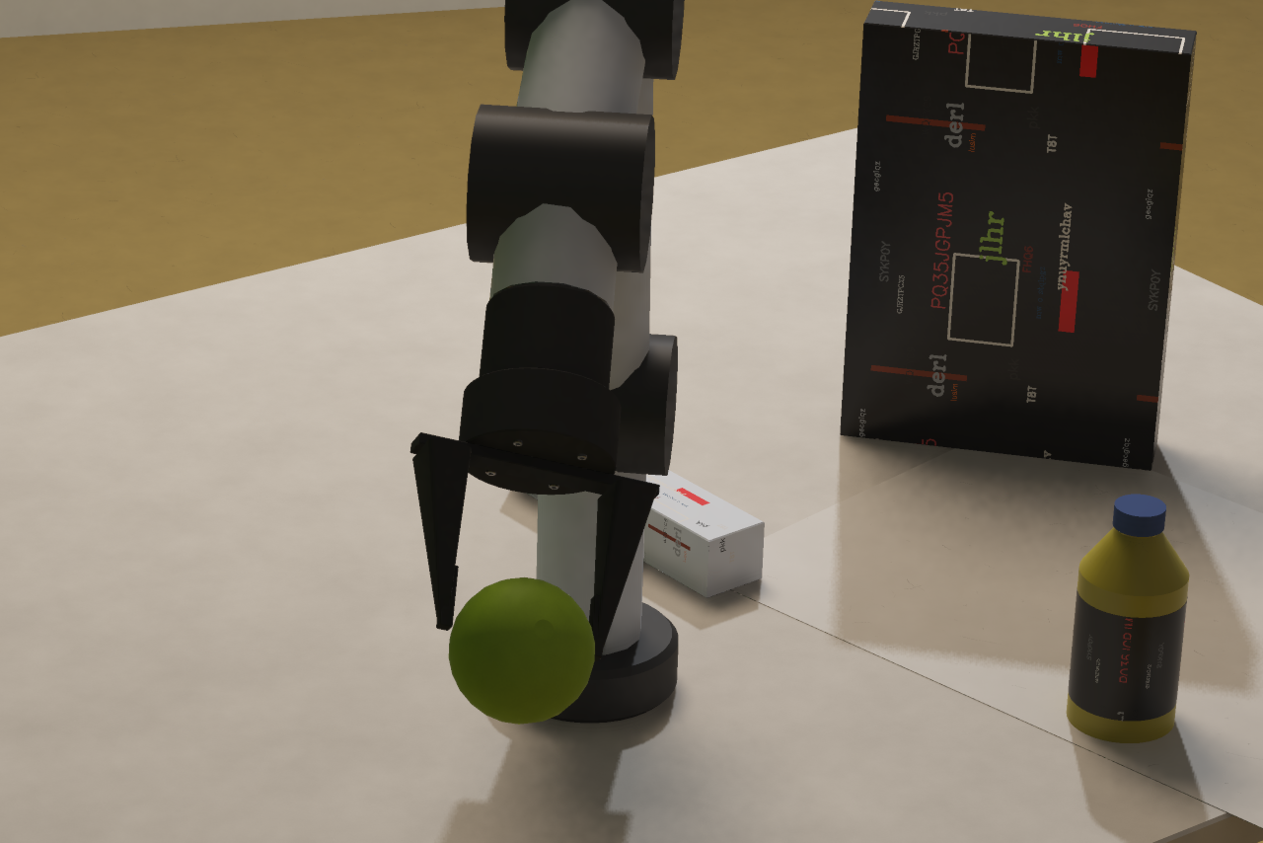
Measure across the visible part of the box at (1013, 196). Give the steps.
True span: about 30.2 cm
Edge pixels: (989, 451), (1031, 14)
Span in pixels = sqrt((1031 - 989)^2 + (451 - 14)^2) = 439 px
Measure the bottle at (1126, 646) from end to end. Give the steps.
True span: about 14.7 cm
Edge pixels: (1118, 741), (1141, 495)
Span in pixels = sqrt((1141 - 1118)^2 + (741 - 495)^2) = 247 px
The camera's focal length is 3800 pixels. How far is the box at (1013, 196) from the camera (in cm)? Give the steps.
Distance from the camera = focal length * true span / span in pixels = 3800 * 30.2 / 439 = 261.4 cm
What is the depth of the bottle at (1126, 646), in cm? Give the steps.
Distance from the camera = focal length * true span / span in pixels = 3800 * 14.7 / 247 = 226.2 cm
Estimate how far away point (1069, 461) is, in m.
2.581
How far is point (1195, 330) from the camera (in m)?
2.794
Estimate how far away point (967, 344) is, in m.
2.561
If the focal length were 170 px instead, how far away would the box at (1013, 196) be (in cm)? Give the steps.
Distance from the camera = focal length * true span / span in pixels = 170 * 30.2 / 439 = 11.7 cm
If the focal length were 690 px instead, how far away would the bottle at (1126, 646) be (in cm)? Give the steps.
Distance from the camera = focal length * true span / span in pixels = 690 * 14.7 / 247 = 41.1 cm
